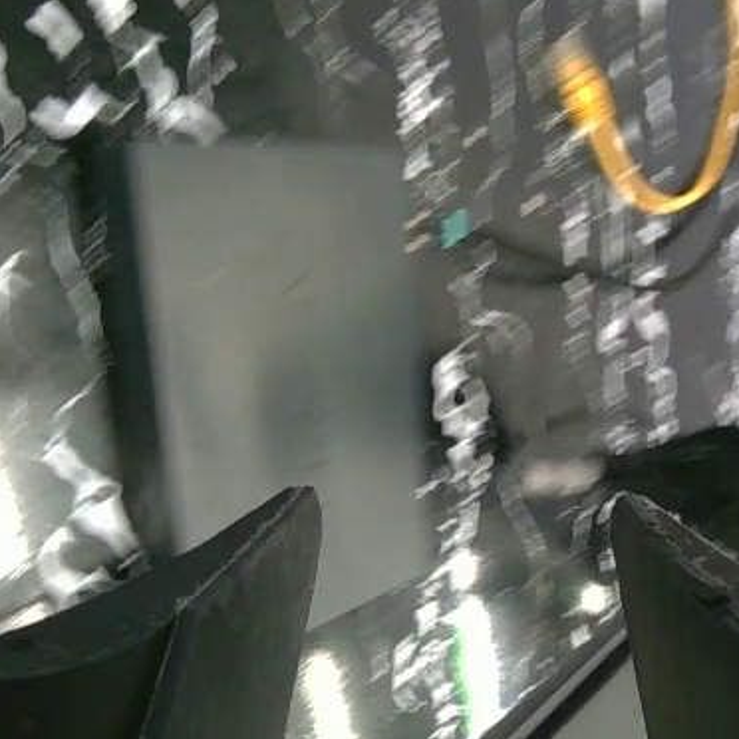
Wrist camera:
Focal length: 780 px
> Estimate the camera's range to the box at (265,346).
Options: 233 millimeters | 136 millimeters
233 millimeters
> Determine whether the box at (265,346) is positioned to the right of the gripper in the frame.
Options: No | Yes
No
